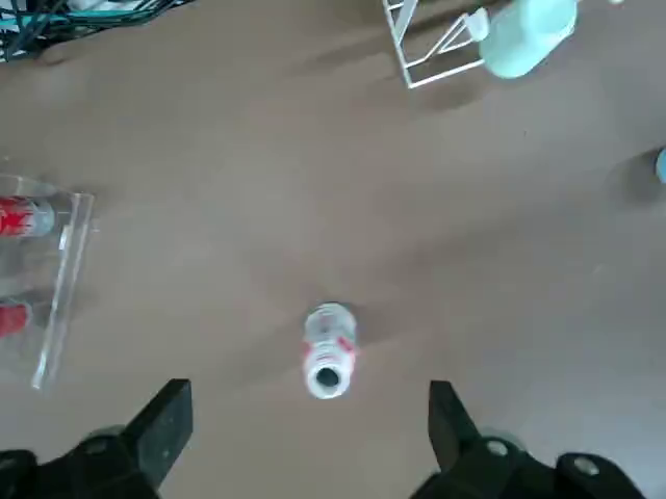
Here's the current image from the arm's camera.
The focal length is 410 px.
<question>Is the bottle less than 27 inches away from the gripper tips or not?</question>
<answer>yes</answer>
